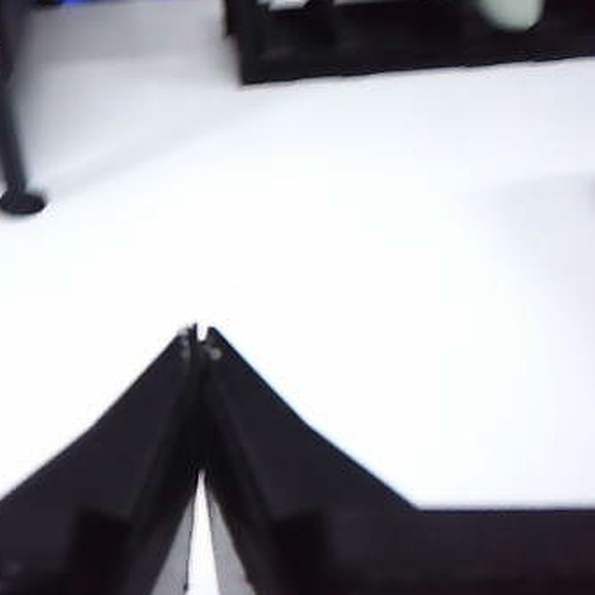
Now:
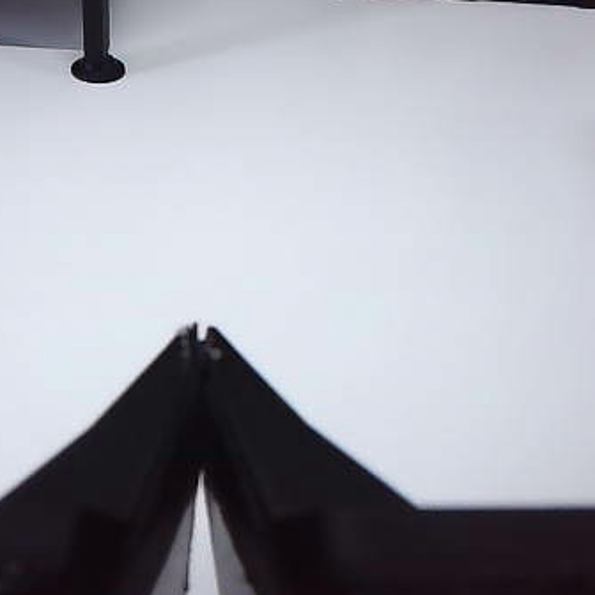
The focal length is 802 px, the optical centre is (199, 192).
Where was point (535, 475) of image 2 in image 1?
hidden
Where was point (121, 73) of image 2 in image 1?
[45, 201]
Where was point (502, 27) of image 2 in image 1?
[394, 99]
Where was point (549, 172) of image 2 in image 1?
[447, 243]
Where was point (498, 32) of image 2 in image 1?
[391, 105]
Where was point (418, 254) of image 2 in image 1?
[335, 347]
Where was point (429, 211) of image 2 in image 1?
[341, 302]
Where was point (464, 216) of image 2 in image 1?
[374, 302]
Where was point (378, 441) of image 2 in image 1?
hidden
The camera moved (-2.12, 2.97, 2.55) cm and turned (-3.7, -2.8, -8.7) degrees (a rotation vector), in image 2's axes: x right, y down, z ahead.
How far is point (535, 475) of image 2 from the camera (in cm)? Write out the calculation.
In image 1: hidden, so can't triangulate
Depth by eye ≈ 24.0 cm
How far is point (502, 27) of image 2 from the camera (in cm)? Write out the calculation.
In image 1: (394, 99)
Lens distortion: small
Corrected for the turn = (394, 99) rotated by (3.7, 2.8, 8.7) degrees = (454, 79)
Disparity in y = 79 - 27 = 52 px
Pixels from centre = 79 - 192 = -113 px
Depth = (focal length * move down - pixels from centre * move ahead) / disparity = (802 * 2.97 - (-113) * 2.55) / 52 = (2381.94 - (-288.15)) / 52 = 2670.09 / 52 = 51.3 cm
